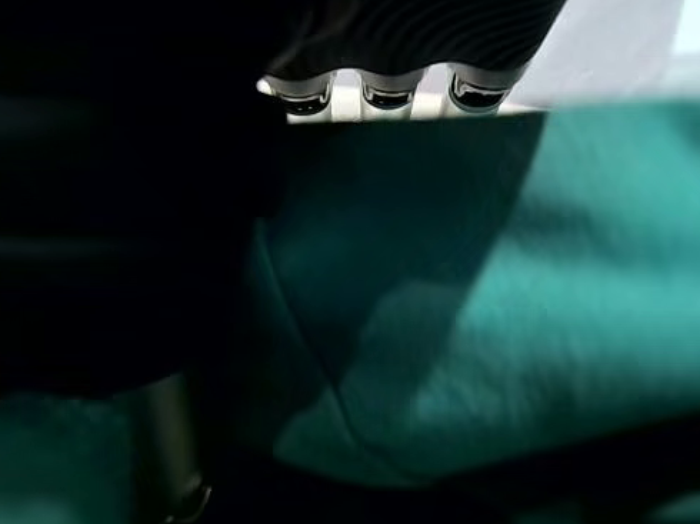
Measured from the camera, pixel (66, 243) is 6.3 centimeters away.
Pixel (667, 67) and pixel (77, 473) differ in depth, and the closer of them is pixel (77, 473).
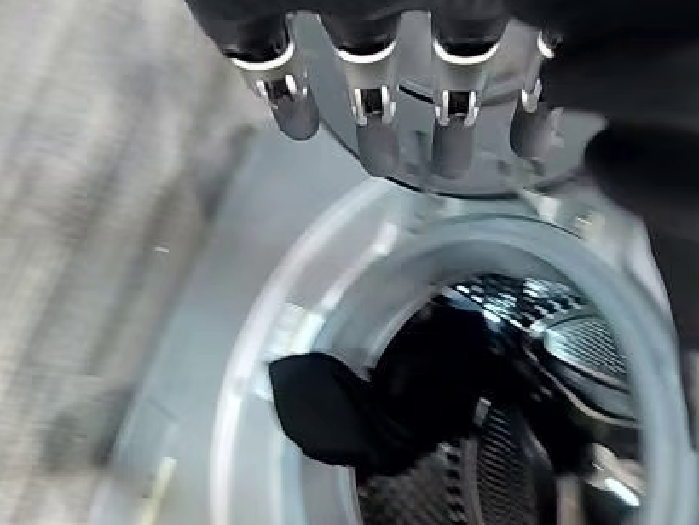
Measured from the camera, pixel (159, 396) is 59.9 centimeters away.
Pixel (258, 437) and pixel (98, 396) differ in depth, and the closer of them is pixel (258, 437).
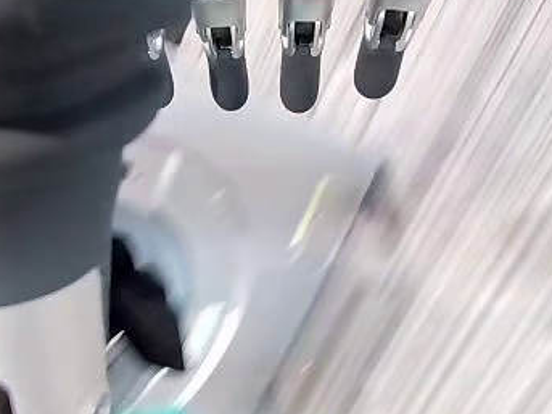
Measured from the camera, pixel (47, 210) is 7.2 centimeters away.
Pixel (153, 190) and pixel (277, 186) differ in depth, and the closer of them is pixel (153, 190).
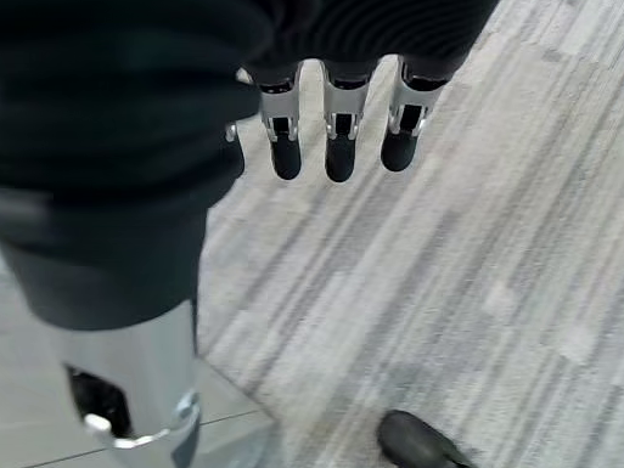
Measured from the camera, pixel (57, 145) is 4.6 centimeters away.
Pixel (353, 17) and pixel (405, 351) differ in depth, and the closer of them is pixel (353, 17).
